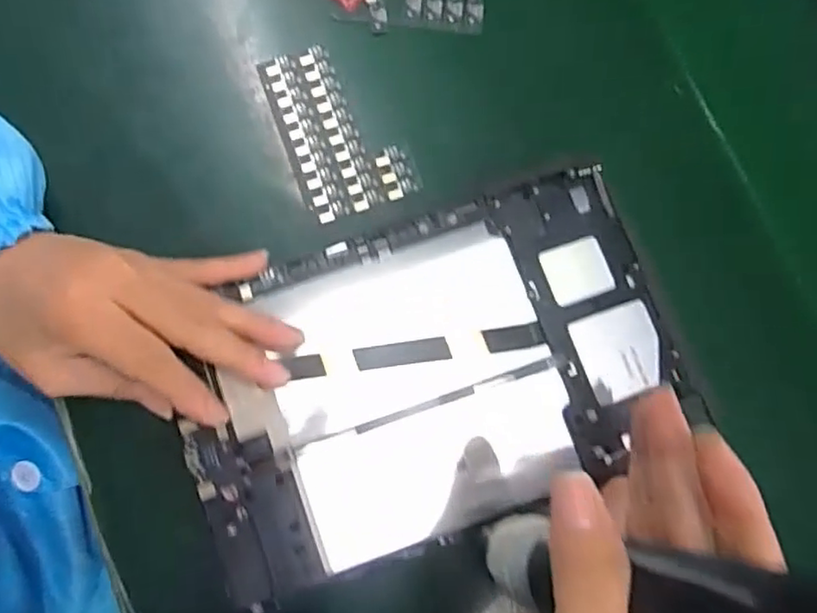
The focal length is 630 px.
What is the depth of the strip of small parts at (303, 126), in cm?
34.4
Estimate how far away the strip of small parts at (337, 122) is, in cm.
34.7
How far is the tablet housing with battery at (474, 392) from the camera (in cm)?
30.5
